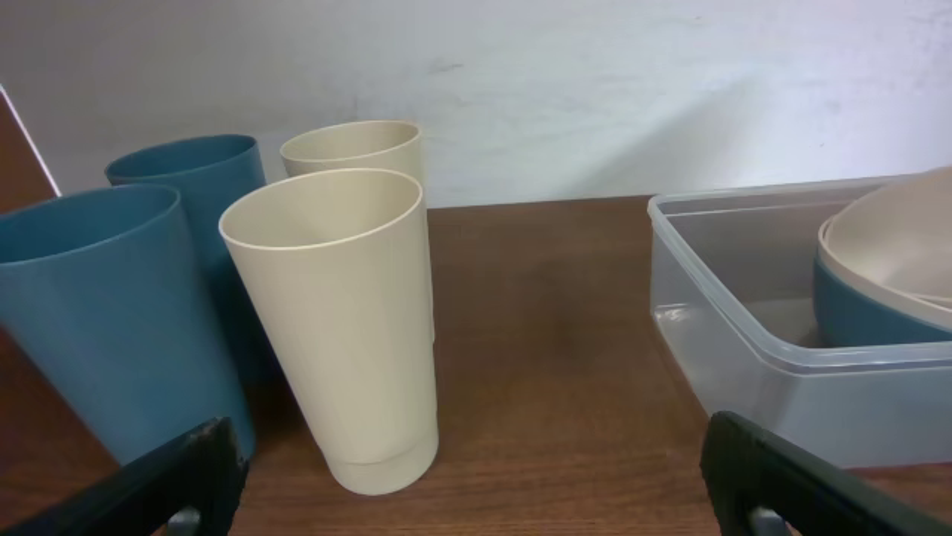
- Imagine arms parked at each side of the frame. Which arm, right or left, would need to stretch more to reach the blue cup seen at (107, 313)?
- Right.
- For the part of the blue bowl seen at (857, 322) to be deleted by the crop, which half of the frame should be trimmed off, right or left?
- Right.
